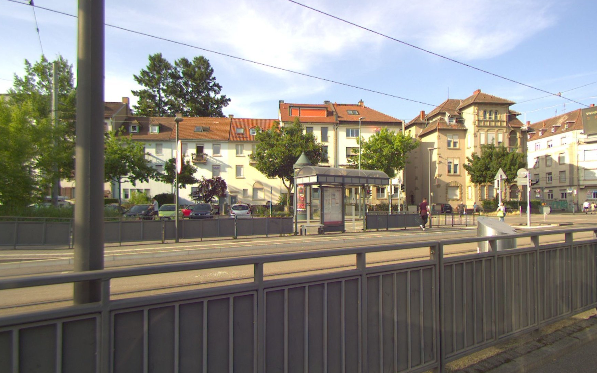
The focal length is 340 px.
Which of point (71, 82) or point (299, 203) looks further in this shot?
point (299, 203)

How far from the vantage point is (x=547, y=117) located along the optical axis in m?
73.1

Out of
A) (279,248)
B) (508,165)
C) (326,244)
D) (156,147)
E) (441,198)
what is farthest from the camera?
(441,198)

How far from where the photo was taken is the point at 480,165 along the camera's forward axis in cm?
4236

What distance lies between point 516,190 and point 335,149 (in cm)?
2399

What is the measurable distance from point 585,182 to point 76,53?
8019 cm

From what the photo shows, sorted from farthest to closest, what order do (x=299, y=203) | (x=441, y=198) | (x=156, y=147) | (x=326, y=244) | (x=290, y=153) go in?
1. (x=441, y=198)
2. (x=156, y=147)
3. (x=290, y=153)
4. (x=299, y=203)
5. (x=326, y=244)

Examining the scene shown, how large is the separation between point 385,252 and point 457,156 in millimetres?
47872

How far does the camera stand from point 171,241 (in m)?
11.8

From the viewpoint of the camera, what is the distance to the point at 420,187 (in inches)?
2222

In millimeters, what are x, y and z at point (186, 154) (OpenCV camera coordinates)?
(-15739, -4363, 47384)

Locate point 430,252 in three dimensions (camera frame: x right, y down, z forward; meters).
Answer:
(3.91, 1.87, 9.99)

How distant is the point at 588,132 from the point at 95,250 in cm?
1296

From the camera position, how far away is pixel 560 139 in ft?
215

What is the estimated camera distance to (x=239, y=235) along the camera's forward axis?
14.1 meters

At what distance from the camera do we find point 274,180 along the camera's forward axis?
4875 cm

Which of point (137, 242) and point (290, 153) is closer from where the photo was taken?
point (137, 242)

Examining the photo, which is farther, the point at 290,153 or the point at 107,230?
the point at 290,153

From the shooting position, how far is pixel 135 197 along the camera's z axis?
4267cm

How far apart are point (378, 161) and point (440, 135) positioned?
674 inches

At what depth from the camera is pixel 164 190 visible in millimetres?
46734

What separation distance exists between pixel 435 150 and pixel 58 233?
50.5 m

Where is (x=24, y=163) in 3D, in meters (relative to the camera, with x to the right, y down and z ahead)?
(-17.30, -1.40, 21.14)
